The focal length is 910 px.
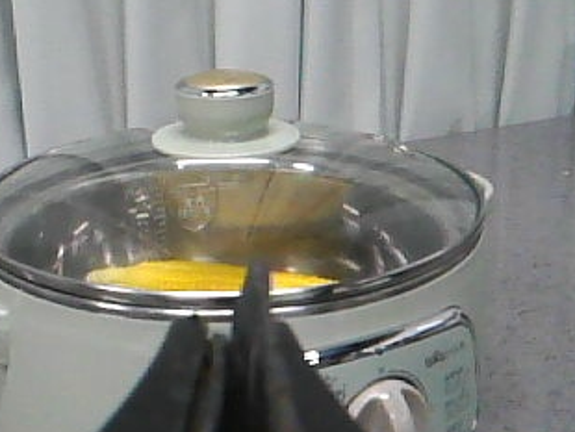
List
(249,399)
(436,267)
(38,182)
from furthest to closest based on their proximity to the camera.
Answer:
1. (38,182)
2. (436,267)
3. (249,399)

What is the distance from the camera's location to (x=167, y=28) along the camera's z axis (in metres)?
0.84

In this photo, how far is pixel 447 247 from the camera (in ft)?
1.25

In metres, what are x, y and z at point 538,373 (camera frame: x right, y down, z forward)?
(0.148, 0.093, 0.554)

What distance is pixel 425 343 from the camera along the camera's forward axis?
35.9cm

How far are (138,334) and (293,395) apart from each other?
23.9 centimetres

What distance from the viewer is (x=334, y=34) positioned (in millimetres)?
930

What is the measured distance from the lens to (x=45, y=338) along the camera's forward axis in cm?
34.7

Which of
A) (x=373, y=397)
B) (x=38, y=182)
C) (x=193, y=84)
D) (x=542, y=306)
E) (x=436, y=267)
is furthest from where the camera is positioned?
(x=542, y=306)

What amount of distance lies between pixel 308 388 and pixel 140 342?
0.779 feet

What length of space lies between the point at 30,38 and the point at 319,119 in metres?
0.32

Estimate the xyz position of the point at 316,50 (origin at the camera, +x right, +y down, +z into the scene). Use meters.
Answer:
(0.029, -0.169, 0.928)

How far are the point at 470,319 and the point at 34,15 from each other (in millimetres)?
536

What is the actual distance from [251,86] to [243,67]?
1.621ft

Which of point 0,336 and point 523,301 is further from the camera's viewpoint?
point 523,301

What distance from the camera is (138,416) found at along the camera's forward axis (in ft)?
0.31

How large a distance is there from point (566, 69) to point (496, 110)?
10.2 cm

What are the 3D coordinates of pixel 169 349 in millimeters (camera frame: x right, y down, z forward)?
(-15, 17, 116)

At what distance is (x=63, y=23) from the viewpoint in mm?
790

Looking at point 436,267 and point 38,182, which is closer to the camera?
point 436,267

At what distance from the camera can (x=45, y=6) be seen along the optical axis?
0.78 meters

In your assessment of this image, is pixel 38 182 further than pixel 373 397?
Yes

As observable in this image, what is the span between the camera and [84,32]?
80.0 centimetres
